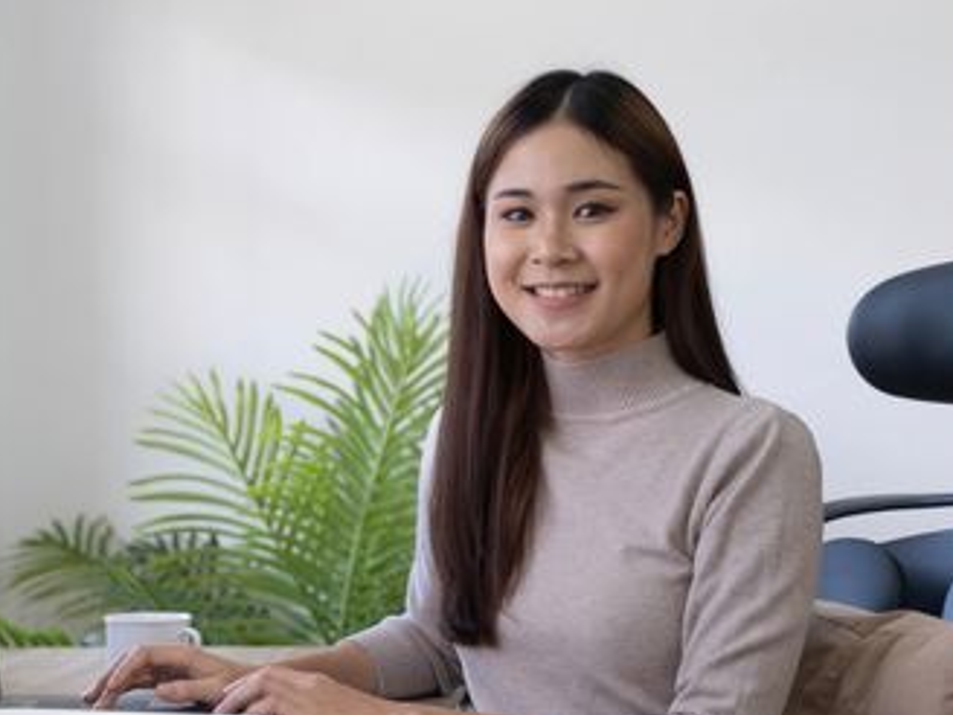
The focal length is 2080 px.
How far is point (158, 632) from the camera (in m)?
2.270
